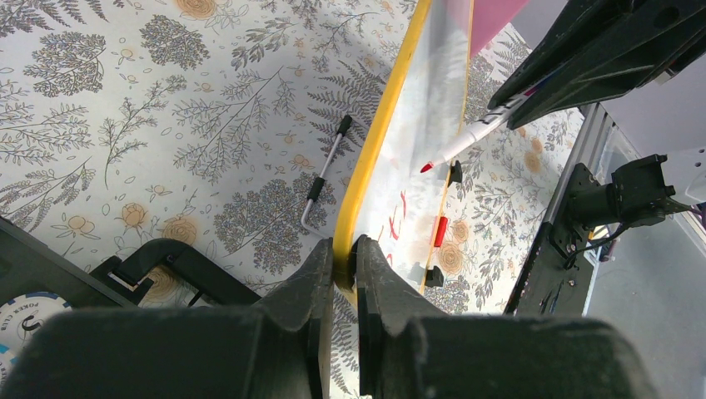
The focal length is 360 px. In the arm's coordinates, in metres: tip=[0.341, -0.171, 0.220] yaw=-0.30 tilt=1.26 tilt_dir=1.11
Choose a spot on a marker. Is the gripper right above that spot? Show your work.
Marker: at (476, 130)
Where the gripper would land: (247, 292)
Offset right in the picture ≈ 0.077 m
Offset up in the picture ≈ 0.075 m
Picture right, in the arm's axes = (cos(yaw), sin(yaw)) = (cos(-0.30), sin(-0.30)) = (0.955, -0.296)
Picture up, in the arm's axes = (-sin(yaw), cos(yaw)) = (0.296, 0.955)
Move = offset right · picture right + offset up · picture up = 0.077 · (0.955, -0.296) + 0.075 · (0.296, 0.955) = (0.096, 0.049) m
New position = tip + move = (0.341, -0.171) + (0.096, 0.049) = (0.437, -0.122) m
Distance to move = √(0.096² + 0.049²) = 0.108 m
Lined up (within 0.02 m)? 0.108 ≥ 0.02, so no
